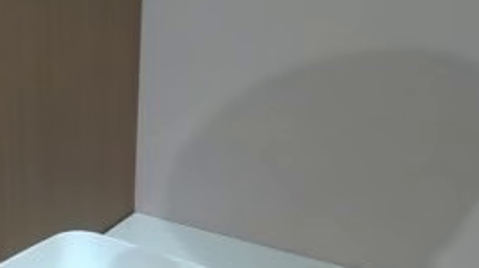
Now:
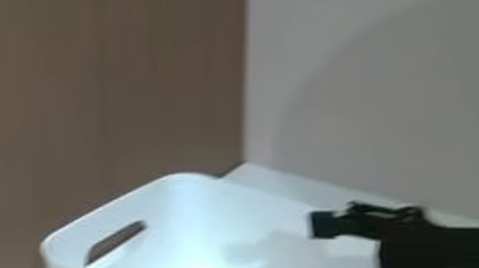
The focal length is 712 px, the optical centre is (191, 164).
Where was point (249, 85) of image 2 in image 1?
[140, 135]
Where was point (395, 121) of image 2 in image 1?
[280, 175]
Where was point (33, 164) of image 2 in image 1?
out of view
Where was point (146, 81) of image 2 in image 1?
[38, 134]
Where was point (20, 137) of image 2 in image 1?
out of view
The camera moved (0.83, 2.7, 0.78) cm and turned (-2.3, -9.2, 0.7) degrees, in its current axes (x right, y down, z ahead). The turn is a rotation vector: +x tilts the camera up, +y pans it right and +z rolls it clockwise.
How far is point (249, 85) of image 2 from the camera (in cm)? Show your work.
Same point in image 1: (140, 135)
Lens distortion: small
Corrected for the turn = (140, 135) rotated by (2.3, 9.2, -0.7) degrees = (254, 106)
Shift in y = 106 − 85 = 21 px
Pixels from centre = 106 − 164 = -58 px
Depth = (focal length × move down − pixels from centre × move ahead) ÷ shift = (712 × 2.7 − (-58) × 0.78) ÷ 21 = (1922.4 − (-45.24)) ÷ 21 = 1967.64 ÷ 21 = 93.7 cm
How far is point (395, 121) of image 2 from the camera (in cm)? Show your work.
Same point in image 1: (280, 175)
Lens distortion: small
Corrected for the turn = (280, 175) rotated by (2.3, 9.2, -0.7) degrees = (400, 144)
Shift in y = 144 − 121 = 23 px
Pixels from centre = 144 − 164 = -20 px
Depth = (focal length × move down − pixels from centre × move ahead) ÷ shift = (712 × 2.7 − (-20) × 0.78) ÷ 23 = (1922.4 − (-15.6)) ÷ 23 = 1938 ÷ 23 = 84.3 cm
